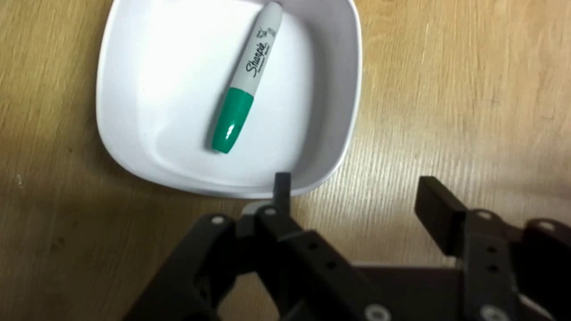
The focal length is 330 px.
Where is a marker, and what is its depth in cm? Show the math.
Location: (247, 82)
Edges: (234, 72), (259, 82)
Apparent size = √((259 - 234)² + (82 - 72)²) = 27 px
Real size ≈ 2.3 cm
Distance = focal length · real size / apparent size = 330 · 2.3 / 27 = 28.1 cm
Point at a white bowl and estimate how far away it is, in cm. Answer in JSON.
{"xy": [173, 80], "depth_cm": 28.0}
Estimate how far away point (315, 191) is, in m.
0.291
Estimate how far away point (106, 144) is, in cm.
20.8
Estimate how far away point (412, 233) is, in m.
0.301
